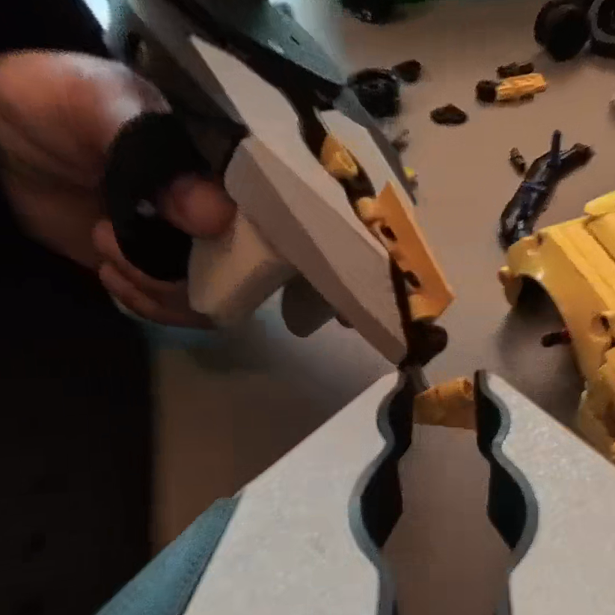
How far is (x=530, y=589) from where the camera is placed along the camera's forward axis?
6.8cm

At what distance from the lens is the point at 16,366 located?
0.260 meters

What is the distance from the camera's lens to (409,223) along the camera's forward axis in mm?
163

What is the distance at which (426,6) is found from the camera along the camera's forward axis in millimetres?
510

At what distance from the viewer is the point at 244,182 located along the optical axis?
167mm
